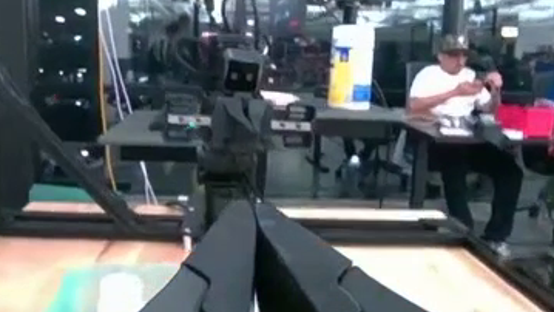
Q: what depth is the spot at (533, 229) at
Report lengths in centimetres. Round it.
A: ~341 cm.
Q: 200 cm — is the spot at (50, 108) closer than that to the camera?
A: No.
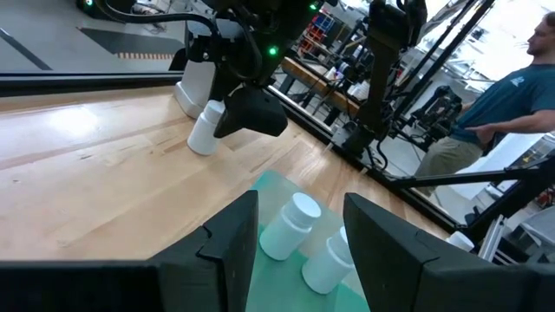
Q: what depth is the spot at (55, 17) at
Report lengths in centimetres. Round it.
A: ~268 cm.
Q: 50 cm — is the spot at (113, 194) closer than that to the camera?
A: Yes.
